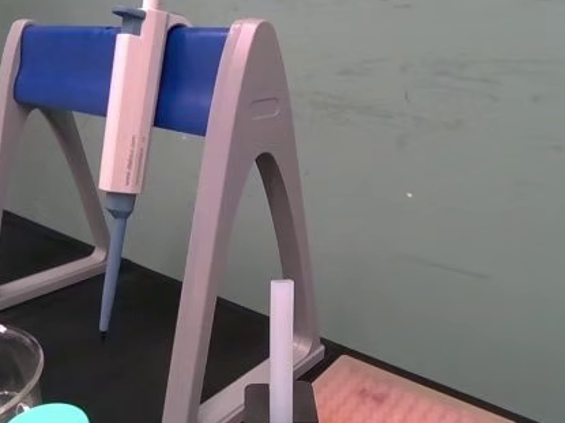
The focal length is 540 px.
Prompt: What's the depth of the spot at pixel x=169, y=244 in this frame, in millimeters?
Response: 978

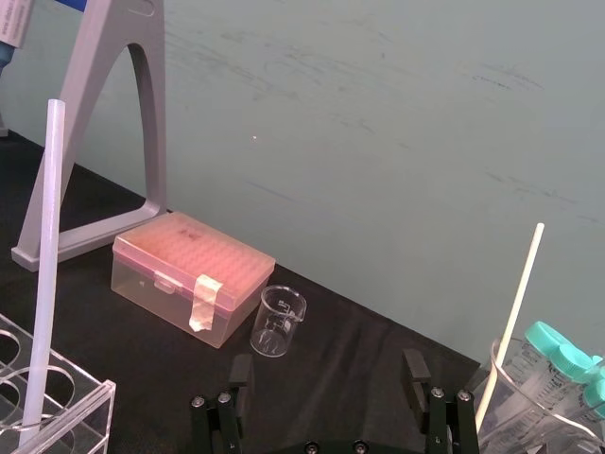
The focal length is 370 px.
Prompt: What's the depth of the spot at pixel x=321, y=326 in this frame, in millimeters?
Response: 373

